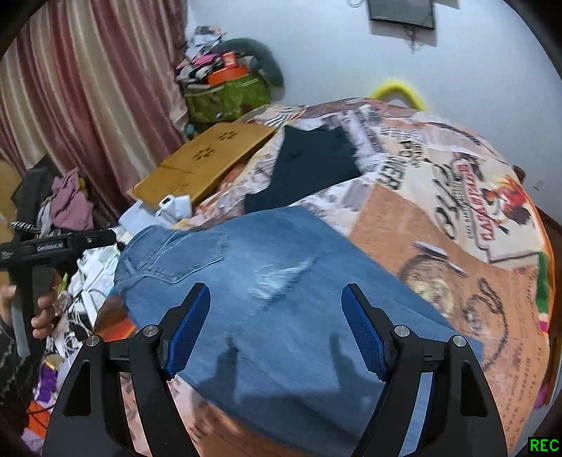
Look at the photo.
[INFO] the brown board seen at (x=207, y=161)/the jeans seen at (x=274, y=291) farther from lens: brown board
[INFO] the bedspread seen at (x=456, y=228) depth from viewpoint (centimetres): 30.0
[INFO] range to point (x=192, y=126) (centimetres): 160.4
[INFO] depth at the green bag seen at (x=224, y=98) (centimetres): 129.0
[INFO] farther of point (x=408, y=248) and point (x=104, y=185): point (x=104, y=185)
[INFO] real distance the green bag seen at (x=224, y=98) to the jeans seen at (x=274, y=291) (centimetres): 151.9
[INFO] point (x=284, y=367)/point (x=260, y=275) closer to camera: point (x=284, y=367)
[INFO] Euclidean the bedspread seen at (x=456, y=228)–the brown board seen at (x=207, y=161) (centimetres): 72.8
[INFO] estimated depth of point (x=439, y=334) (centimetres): 17.7
